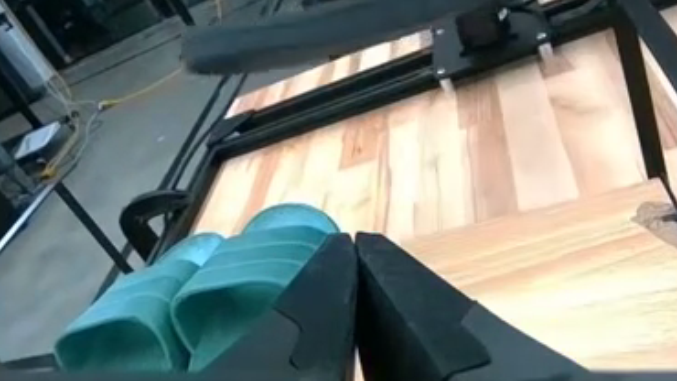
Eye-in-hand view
The estimated depth of the spot at pixel x=485, y=259 from the camera is 39 cm.
The estimated depth of the spot at pixel x=4, y=116 from the camera is 435 cm.
The estimated depth of the spot at pixel x=141, y=110 from the camera is 413 cm.
The estimated depth of the spot at pixel x=374, y=187 from the camera is 59 cm.
The estimated depth of the spot at pixel x=39, y=143 from the camera is 398 cm.
The estimated depth of the spot at pixel x=32, y=268 from the camera is 292 cm.
